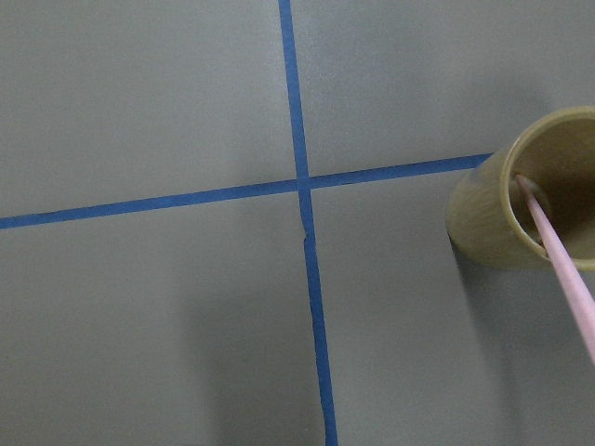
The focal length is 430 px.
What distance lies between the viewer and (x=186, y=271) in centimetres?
36.1

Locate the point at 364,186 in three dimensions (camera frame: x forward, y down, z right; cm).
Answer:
(34.8, -2.9, 5.4)

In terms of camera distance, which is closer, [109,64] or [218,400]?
[218,400]

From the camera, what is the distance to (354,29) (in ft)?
1.18

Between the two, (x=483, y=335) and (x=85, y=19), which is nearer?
(x=483, y=335)

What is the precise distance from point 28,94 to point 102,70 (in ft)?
0.24

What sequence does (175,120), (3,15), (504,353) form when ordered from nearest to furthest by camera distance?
(504,353)
(175,120)
(3,15)

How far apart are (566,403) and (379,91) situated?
0.913ft

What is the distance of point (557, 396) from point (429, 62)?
0.28 m

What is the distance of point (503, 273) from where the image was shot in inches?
12.99

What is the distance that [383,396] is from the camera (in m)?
0.33

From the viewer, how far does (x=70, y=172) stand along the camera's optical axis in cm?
38.1

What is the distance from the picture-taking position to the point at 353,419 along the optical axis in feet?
1.10

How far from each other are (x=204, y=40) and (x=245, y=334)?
0.838 feet

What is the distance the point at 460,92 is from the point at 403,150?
6.5cm

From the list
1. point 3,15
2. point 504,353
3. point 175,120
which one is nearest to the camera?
point 504,353

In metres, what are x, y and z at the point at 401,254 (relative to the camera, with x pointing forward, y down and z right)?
(0.341, 0.026, 0.081)

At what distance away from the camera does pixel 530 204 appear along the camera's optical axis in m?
0.26

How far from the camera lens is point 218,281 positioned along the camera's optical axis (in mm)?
357

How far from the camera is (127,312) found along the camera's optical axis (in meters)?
0.36

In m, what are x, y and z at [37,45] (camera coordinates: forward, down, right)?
(0.395, -0.162, -0.241)

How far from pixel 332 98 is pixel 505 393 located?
0.875 feet

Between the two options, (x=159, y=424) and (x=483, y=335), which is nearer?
(x=483, y=335)
